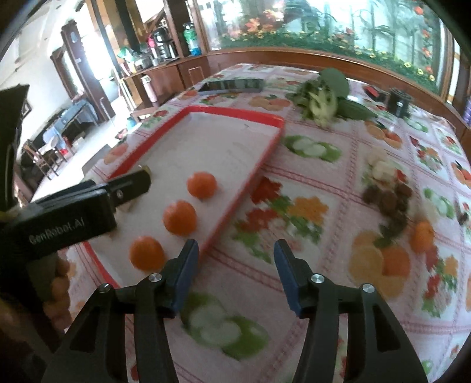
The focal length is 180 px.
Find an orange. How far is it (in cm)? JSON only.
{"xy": [179, 218], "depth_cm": 16.9}
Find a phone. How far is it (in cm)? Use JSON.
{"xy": [252, 85], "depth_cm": 37.8}
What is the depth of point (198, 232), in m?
0.186
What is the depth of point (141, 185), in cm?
12.1
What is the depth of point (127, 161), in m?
0.256
